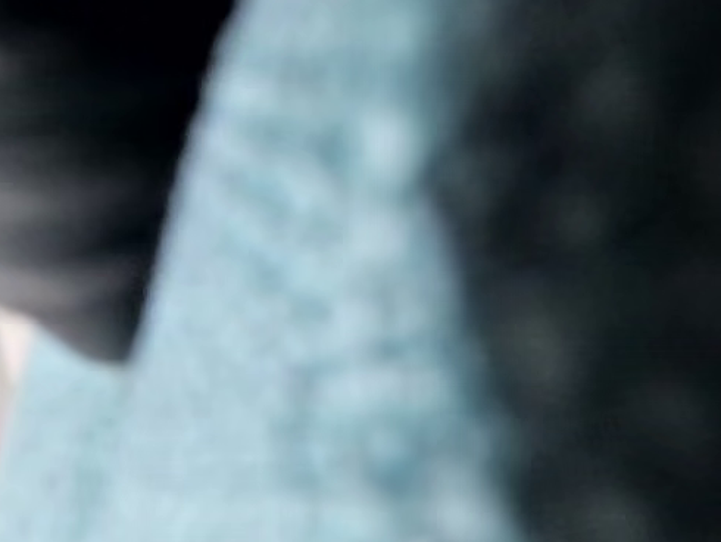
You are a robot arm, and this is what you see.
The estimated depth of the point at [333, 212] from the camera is 2.5 in.
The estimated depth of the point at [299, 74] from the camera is 2.7 in.
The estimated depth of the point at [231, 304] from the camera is 2.7 in.
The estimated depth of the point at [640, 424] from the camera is 1.8 in.
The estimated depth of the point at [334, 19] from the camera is 2.6 in.
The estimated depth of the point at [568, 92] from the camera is 2.2 in.
